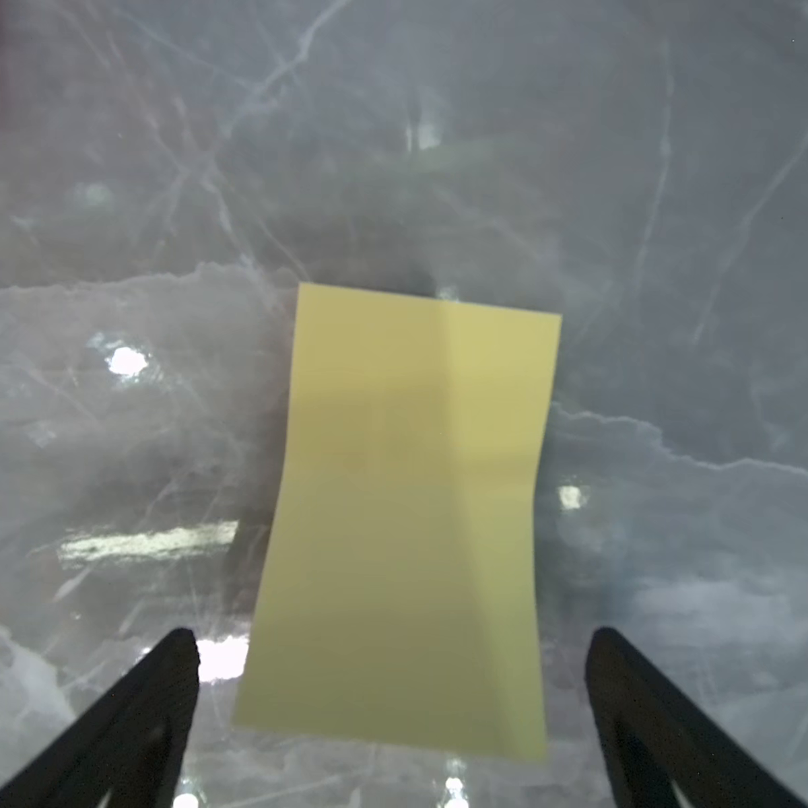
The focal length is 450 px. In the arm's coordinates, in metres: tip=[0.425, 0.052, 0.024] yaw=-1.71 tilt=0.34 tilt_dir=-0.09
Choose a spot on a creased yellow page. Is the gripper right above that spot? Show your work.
Creased yellow page: at (403, 518)
Where the gripper would land: (396, 652)
Offset right in the picture: about 0.001 m
Offset up in the picture: about 0.027 m
Picture right, in the arm's axes = (cos(yaw), sin(yaw)) = (cos(-1.71), sin(-1.71)) = (-0.139, -0.990)
Picture up, in the arm's axes = (-sin(yaw), cos(yaw)) = (0.990, -0.139)
Move = offset right * picture right + offset up * picture up = 0.001 * (-0.139, -0.990) + 0.027 * (0.990, -0.139) = (0.027, -0.005) m
Target = tip + move = (0.425, 0.052) + (0.027, -0.005) = (0.452, 0.047) m
Distance to move = sqrt(0.027^2 + (-0.005)^2) = 0.027 m
Lined up (within 0.02 m)? 0.027 >= 0.02, so no
